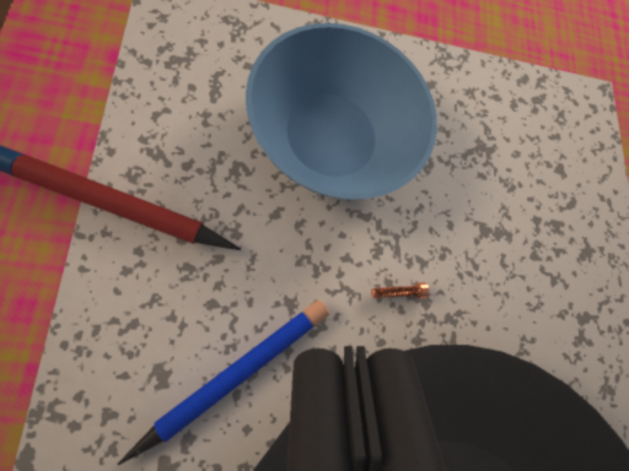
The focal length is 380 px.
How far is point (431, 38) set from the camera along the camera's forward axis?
10.95 inches

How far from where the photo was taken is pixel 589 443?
0.203m

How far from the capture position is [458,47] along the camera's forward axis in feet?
0.920

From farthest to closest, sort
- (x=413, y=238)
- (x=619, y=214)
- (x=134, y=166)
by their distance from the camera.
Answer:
(x=619, y=214) → (x=413, y=238) → (x=134, y=166)

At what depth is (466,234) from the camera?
24.1cm

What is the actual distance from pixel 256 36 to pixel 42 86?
0.129 metres

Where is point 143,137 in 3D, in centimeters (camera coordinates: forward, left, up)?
(21.4, 9.8, 5.6)

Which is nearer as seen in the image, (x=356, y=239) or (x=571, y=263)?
(x=356, y=239)

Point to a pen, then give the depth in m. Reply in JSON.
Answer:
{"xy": [229, 379], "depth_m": 0.182}

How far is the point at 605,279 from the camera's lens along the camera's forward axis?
254mm

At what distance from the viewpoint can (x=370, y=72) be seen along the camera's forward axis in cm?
23.6

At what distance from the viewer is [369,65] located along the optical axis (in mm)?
233

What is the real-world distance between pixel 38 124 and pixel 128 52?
0.066 metres

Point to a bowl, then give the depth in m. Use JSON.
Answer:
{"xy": [340, 111], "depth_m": 0.241}

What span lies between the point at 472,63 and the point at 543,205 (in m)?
0.117

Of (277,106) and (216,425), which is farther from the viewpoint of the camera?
(277,106)

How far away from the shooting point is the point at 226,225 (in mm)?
212

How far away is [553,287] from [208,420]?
224 mm

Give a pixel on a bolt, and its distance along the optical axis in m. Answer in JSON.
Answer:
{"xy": [402, 291], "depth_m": 0.215}

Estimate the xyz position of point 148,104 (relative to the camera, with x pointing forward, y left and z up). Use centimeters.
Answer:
(22.0, 9.8, 7.7)

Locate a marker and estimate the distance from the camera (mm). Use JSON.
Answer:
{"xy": [108, 199], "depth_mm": 190}
